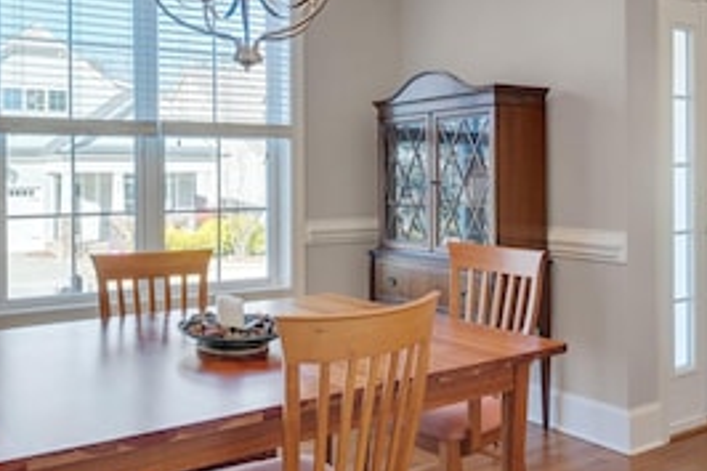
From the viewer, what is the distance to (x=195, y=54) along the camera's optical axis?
3.86 meters

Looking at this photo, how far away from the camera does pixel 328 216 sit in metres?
4.42

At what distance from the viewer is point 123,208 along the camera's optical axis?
3.69 meters

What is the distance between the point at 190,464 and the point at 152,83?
101 inches

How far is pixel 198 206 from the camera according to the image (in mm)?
3942

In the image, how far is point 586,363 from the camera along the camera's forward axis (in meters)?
3.72

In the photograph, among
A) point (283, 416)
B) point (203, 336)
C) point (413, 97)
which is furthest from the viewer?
point (413, 97)

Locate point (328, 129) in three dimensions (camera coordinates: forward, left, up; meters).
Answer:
(4.39, 0.17, 0.63)

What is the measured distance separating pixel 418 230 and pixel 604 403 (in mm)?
1193

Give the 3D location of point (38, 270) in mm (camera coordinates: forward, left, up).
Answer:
(3460, 1504, -159)

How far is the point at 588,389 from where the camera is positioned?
12.2 feet

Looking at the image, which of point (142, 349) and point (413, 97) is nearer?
point (142, 349)

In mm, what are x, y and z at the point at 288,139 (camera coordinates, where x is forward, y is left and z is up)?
(4213, 384, 548)

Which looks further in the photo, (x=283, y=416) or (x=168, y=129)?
(x=168, y=129)

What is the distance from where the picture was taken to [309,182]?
4.33m

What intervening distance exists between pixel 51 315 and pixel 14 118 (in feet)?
3.09

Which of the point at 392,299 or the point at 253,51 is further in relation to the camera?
the point at 392,299

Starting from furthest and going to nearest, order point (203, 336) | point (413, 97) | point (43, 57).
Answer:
point (413, 97) > point (43, 57) > point (203, 336)

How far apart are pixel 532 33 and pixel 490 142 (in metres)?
0.66

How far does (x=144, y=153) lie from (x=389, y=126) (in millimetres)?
1388

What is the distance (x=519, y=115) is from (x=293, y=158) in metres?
1.26

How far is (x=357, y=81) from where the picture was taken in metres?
4.47

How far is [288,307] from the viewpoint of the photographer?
2.71 meters
